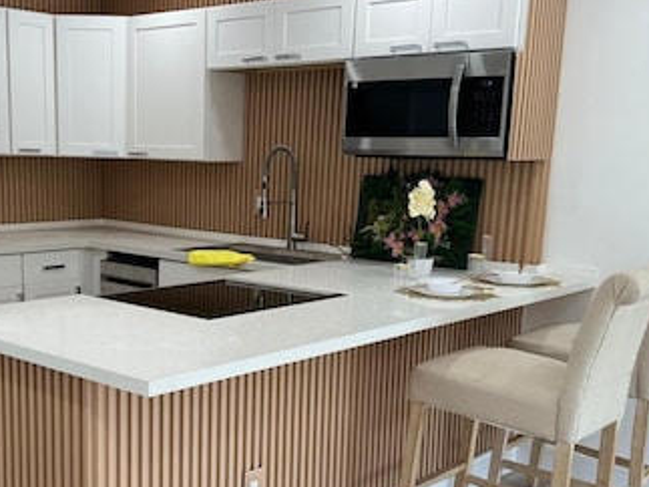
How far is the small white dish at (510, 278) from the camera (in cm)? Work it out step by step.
Edges: (480, 277), (549, 281)
Physical span ≈ 27.6 cm
Apparent span = √((549 - 480)² + (281 - 277)²) = 69 px
Focal length ≈ 880 px
Distance = focal length · physical span / apparent span = 880 · 27.6 / 69 = 352.0 cm
